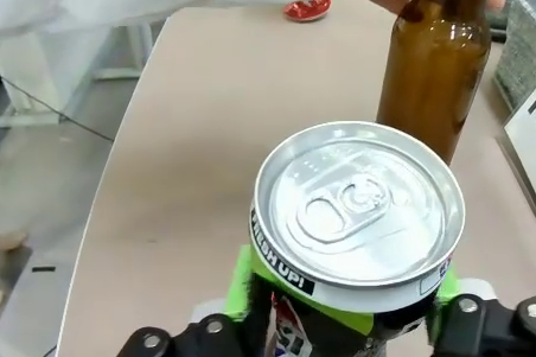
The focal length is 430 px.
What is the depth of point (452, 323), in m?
0.10
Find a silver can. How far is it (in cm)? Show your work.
Location: (358, 210)
Opposite edges: (255, 187), (456, 245)
Size in pixels = √((456 - 255)² + (245 - 187)²) = 209 px
Actual size ≈ 5.1 cm
Depth = focal length × actual size / size in pixels = 430 × 5.1 / 209 = 10.5 cm
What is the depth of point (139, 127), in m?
0.31
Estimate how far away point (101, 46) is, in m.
1.83
